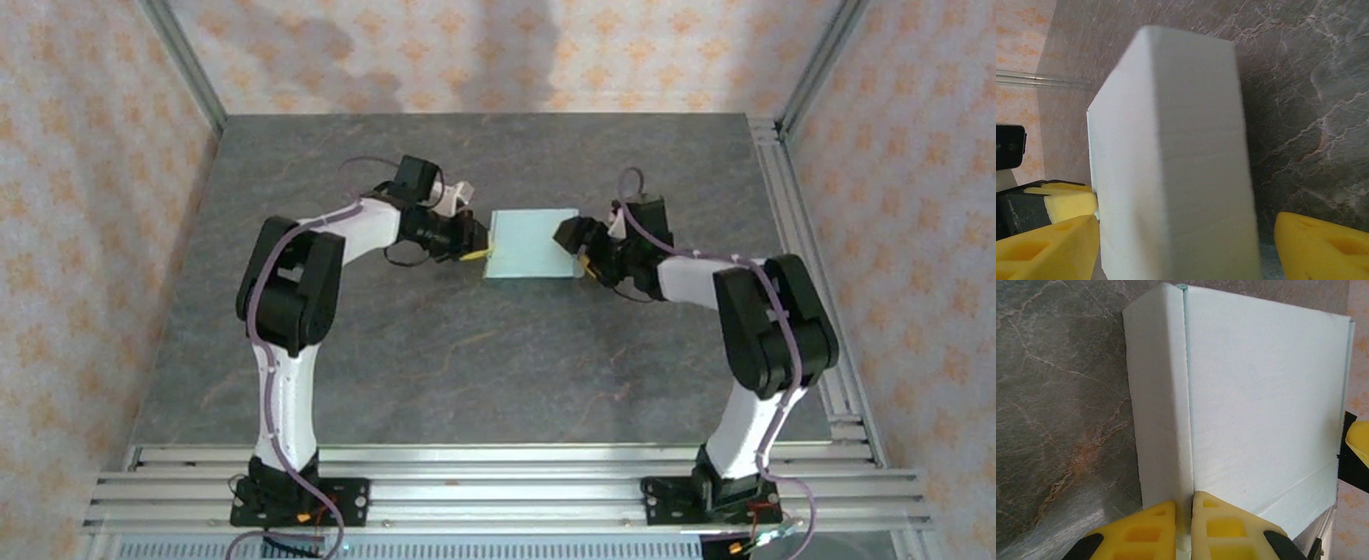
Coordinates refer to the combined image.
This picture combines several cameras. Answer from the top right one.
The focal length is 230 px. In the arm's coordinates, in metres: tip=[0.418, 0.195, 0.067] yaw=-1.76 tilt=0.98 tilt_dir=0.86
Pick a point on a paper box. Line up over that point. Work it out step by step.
Paper box: at (1171, 163)
Where the gripper would land: (1254, 202)
Offset right in the image ≈ 0.015 m (measured parallel to the ground, though from here the point appears left of the landing spot)
Offset up in the image ≈ 0.027 m
Image right, in the arm's axes = (cos(yaw), sin(yaw)) = (cos(-1.76), sin(-1.76)) = (-0.188, -0.982)
Image up, in the arm's axes = (-sin(yaw), cos(yaw)) = (0.982, -0.188)
Move = offset right * image right + offset up * image up = 0.015 * (-0.188, -0.982) + 0.027 * (0.982, -0.188) = (0.024, -0.020) m
New position = tip + move = (0.418, 0.195) + (0.024, -0.020) = (0.442, 0.175) m
Distance to move = sqrt(0.024^2 + (-0.020)^2) = 0.031 m
Lined up to begin with (within 0.02 m)? 0.031 >= 0.02, so no
